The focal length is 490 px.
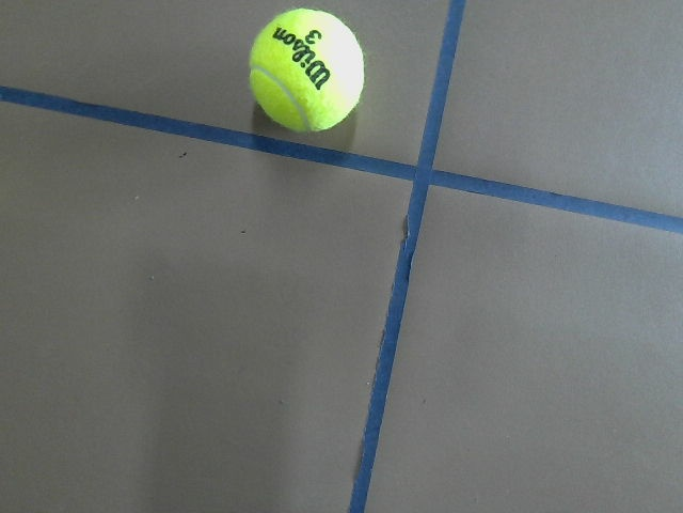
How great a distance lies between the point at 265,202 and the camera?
0.330m

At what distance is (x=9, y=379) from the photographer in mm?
328

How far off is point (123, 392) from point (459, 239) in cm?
24.5

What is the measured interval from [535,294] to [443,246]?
0.069 m

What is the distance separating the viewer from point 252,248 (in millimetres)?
329

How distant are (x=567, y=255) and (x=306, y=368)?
188 mm

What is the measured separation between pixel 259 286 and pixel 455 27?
0.713ft

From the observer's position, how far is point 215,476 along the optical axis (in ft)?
1.072

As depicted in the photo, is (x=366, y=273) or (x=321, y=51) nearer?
(x=321, y=51)

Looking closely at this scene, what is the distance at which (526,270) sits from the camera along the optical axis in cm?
32.8

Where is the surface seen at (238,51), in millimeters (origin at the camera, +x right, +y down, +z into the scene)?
(-70, -136, 332)

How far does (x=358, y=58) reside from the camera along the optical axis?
0.282 metres

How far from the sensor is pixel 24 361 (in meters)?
0.328

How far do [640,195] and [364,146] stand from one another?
0.187 meters

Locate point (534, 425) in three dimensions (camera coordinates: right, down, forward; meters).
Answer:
(0.127, 0.113, 0.327)

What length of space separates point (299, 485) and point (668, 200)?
12.22 inches

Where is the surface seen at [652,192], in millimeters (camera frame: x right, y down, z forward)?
(207, -41, 329)

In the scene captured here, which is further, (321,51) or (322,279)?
(322,279)

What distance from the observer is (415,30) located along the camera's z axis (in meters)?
0.331

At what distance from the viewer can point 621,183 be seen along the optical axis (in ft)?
1.079
